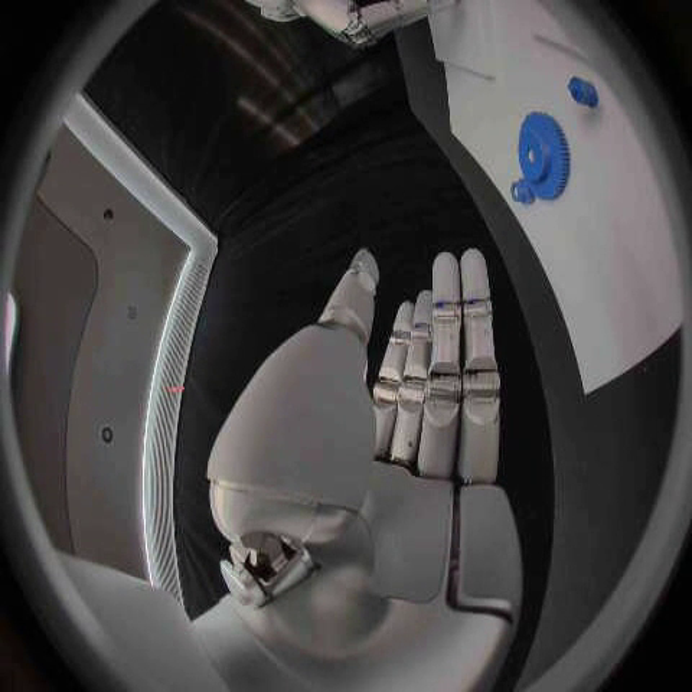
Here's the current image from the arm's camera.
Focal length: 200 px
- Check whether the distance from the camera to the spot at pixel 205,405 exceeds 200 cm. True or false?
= false
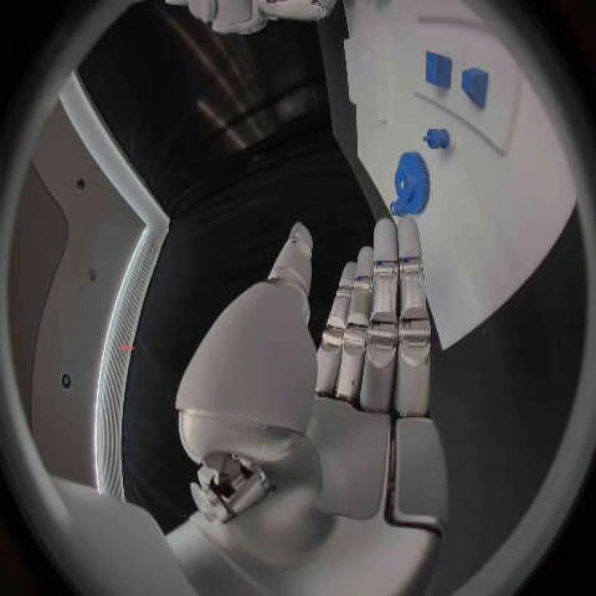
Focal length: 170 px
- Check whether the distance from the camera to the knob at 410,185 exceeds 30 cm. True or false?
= false
